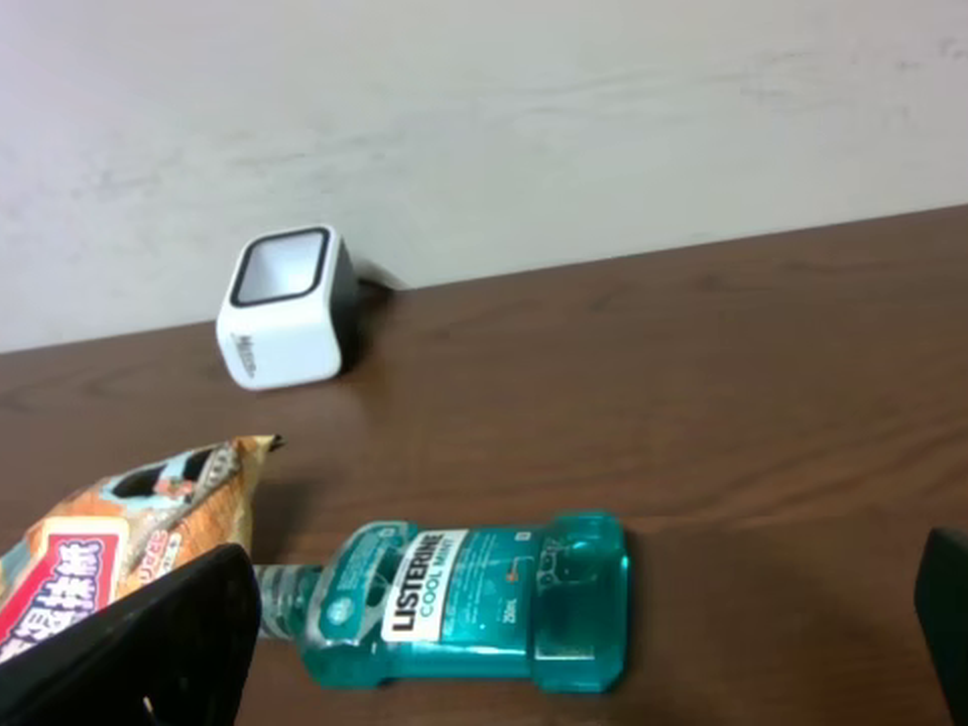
To get to the mouthwash bottle at (495,601) in this view, which way must the yellow snack bag at (164,511) slide, left or right? -> right
Is the white cube-shaped scanner at (289,311) to be moved right or left in the image to line up with the gripper, which stays still? -> right
Is a 20cm forward movement of the gripper going to overshoot the white cube-shaped scanner at (289,311) with the fingertips? (Y/N) -> N
Looking at the white cube-shaped scanner at (289,311), would the yellow snack bag at (164,511) have to come closer to the camera or go farther from it to end up there? -> farther
Direction in the image for moving the white cube-shaped scanner at (289,311) to the mouthwash bottle at (495,601)? Answer up or down. -> down
On the screen, to get to the white cube-shaped scanner at (289,311), which vertical direction does the yellow snack bag at (164,511) need to take? -> up
